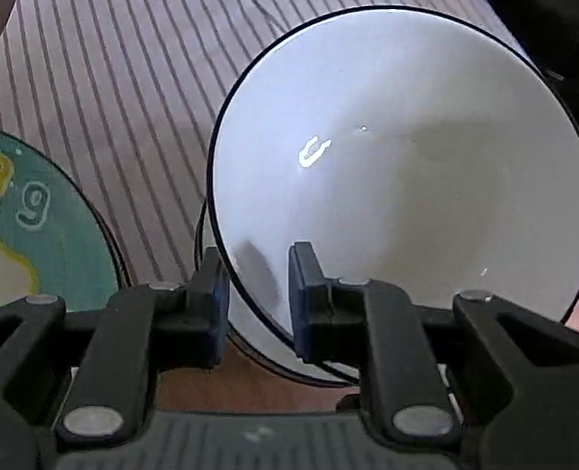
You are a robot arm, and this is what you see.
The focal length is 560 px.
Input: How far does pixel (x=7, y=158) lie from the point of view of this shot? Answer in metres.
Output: 0.25 m
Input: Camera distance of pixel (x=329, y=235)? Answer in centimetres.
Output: 19 cm
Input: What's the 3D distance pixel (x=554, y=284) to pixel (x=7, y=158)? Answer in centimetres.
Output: 24 cm
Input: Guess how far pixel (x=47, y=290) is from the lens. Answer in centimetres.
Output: 25 cm
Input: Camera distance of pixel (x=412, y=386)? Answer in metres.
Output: 0.07 m
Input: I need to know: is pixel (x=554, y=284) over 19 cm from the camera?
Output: nope
